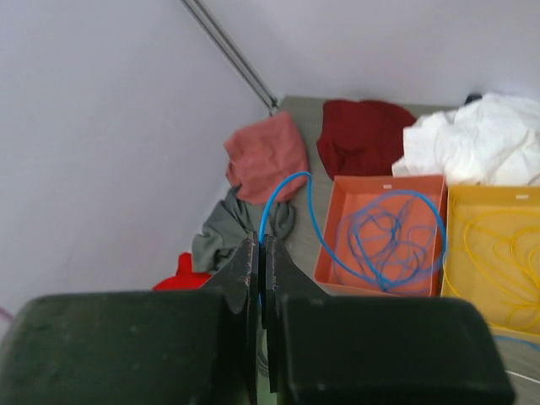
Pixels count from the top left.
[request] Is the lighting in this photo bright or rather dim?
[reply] Rather dim
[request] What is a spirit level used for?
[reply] It is used to check whether a surface is level or upright.
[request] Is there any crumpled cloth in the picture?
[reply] Yes, several pieces
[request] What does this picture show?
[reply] A dark gripper holds a blue cord above a surface with crumpled cloths and two open trays containing blue and yellow cords.
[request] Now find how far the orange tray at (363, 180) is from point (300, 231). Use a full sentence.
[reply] Between point (300, 231) and the orange tray at (363, 180), the distance is 16.6 centimeters.
